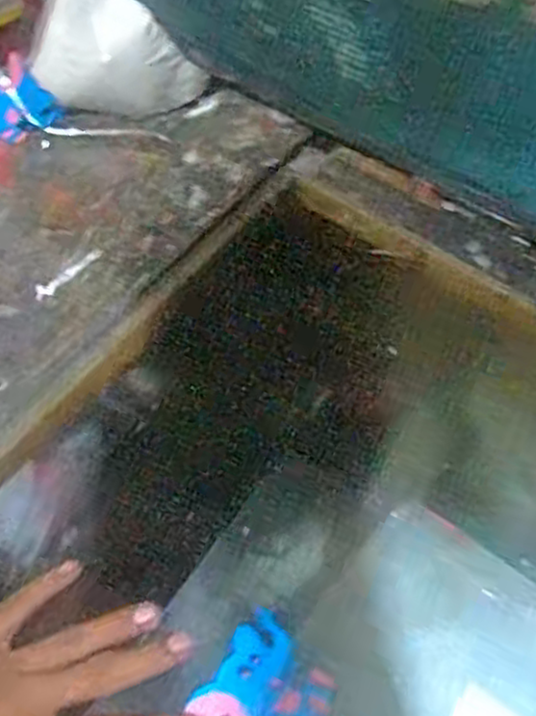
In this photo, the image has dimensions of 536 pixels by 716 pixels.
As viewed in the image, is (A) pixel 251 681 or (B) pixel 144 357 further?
(B) pixel 144 357

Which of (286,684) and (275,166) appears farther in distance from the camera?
(275,166)

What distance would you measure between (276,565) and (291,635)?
0.040m

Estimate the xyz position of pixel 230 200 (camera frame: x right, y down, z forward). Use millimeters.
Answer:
(-31, -131, 611)

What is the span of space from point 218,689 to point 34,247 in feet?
1.134

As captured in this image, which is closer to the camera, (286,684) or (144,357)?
(286,684)

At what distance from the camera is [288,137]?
2.138 ft

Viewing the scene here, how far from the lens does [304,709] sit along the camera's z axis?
41.7 centimetres

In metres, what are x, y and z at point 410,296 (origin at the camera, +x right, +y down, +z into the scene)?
(0.107, -0.048, 0.570)

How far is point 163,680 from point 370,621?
12.2 centimetres

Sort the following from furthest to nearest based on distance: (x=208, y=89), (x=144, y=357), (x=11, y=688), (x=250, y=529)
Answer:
(x=208, y=89) → (x=144, y=357) → (x=250, y=529) → (x=11, y=688)

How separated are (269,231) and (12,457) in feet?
0.861

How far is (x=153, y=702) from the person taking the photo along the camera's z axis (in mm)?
411

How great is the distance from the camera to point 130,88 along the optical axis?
0.619m

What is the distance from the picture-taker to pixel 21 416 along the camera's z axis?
0.503 m

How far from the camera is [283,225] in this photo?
602 millimetres

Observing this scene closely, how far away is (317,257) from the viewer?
1.935 ft

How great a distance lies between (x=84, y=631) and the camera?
419mm

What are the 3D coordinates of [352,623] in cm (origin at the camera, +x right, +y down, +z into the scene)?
(4.7, 15.1, 44.2)

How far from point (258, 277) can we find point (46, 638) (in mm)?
294

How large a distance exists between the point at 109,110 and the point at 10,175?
102 mm

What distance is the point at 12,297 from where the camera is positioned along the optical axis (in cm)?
54.9

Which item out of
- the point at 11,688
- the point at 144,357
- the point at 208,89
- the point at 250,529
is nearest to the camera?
the point at 11,688
